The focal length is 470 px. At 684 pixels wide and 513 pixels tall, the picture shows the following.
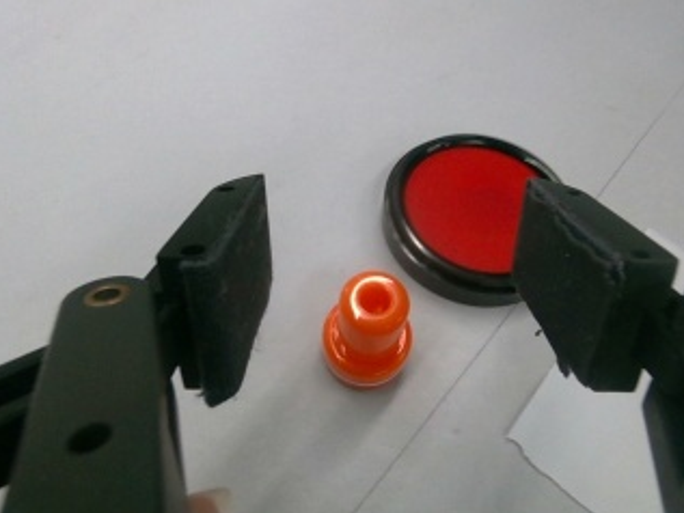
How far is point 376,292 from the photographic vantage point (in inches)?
4.60

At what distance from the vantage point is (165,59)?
211 mm

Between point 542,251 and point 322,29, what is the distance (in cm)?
18.1

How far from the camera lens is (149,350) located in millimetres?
63

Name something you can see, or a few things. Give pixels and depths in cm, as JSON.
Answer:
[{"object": "small orange stamp", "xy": [367, 343], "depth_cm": 12.0}]

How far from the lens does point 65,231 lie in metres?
0.16

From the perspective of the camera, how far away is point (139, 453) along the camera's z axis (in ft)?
0.16

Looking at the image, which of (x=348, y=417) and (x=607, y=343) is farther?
(x=348, y=417)

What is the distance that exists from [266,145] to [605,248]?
139 millimetres

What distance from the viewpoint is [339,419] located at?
13.2 centimetres

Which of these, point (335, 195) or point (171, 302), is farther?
point (335, 195)

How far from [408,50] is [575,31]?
0.10 meters

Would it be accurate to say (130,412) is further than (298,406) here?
No

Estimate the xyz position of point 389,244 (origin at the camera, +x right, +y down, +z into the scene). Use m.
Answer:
(0.017, -0.004, 0.162)

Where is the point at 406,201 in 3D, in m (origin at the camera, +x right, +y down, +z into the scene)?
(0.022, -0.019, 0.160)

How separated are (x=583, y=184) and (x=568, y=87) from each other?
0.202 feet

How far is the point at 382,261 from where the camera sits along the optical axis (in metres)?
0.16

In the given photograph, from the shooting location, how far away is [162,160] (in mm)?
179
